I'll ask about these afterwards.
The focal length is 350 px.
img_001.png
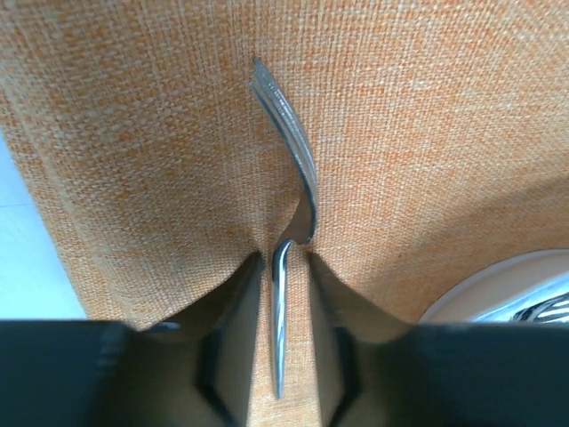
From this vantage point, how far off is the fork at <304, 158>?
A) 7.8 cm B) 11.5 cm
B) 11.5 cm

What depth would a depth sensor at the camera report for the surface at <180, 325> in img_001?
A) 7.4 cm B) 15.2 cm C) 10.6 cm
A) 7.4 cm

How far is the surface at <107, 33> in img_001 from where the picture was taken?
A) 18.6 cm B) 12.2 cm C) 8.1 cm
C) 8.1 cm

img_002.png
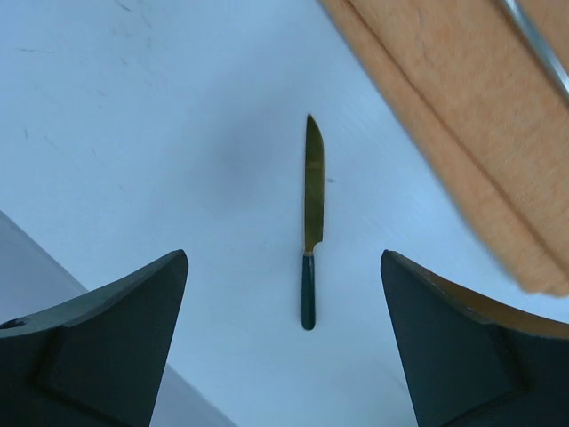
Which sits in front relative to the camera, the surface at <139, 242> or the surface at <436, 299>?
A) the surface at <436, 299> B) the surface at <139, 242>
A) the surface at <436, 299>

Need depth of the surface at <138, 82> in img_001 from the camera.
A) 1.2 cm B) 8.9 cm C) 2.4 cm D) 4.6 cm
B) 8.9 cm

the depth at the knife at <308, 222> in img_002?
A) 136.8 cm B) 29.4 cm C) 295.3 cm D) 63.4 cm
B) 29.4 cm

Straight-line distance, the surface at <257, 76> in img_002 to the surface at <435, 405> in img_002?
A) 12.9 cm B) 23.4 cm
B) 23.4 cm

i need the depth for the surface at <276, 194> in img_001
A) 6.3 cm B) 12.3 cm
B) 12.3 cm

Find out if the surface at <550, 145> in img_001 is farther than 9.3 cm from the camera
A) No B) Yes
B) Yes

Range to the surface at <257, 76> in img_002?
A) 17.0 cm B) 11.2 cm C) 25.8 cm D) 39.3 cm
C) 25.8 cm

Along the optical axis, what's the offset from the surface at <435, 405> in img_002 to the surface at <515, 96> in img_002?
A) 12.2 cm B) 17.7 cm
A) 12.2 cm

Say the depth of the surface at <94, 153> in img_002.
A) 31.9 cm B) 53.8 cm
A) 31.9 cm

